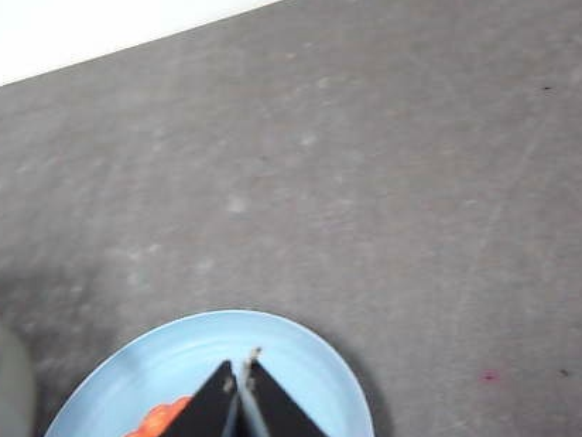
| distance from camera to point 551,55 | 21.3 inches. |
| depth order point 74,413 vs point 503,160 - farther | Point 503,160. |
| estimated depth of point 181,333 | 16.1 inches. |
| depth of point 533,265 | 15.7 inches. |
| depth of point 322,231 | 18.4 inches. |
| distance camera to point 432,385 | 14.2 inches. |
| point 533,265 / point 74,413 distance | 11.6 inches. |
